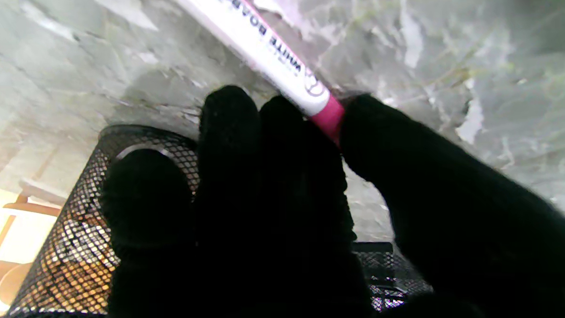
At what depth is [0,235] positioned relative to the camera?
0.997ft

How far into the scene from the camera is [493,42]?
0.067m

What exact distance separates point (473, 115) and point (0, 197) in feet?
1.567

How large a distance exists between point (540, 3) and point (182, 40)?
9.3cm

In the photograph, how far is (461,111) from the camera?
9.1 centimetres

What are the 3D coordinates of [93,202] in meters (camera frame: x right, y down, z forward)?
(-0.089, 0.021, 0.122)

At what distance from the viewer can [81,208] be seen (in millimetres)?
121

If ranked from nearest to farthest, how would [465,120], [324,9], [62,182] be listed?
1. [324,9]
2. [465,120]
3. [62,182]

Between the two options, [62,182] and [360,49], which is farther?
[62,182]

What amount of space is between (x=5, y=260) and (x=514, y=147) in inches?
18.72

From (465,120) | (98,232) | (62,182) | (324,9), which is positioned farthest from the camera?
(62,182)

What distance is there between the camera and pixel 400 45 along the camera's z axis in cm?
7.2

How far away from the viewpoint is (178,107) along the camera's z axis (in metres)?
0.113

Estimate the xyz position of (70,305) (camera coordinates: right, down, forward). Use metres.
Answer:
(-0.084, 0.058, 0.101)

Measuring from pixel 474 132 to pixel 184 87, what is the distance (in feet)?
0.370

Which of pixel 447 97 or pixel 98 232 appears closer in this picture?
pixel 447 97

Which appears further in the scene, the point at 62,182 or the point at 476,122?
the point at 62,182

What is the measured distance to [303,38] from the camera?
0.075 meters

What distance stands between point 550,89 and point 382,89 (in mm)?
48

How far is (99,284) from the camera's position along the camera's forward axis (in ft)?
0.357

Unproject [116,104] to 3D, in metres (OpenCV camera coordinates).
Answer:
(-0.076, -0.025, 0.118)

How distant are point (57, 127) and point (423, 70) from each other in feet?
0.609

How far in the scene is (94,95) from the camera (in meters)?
0.114
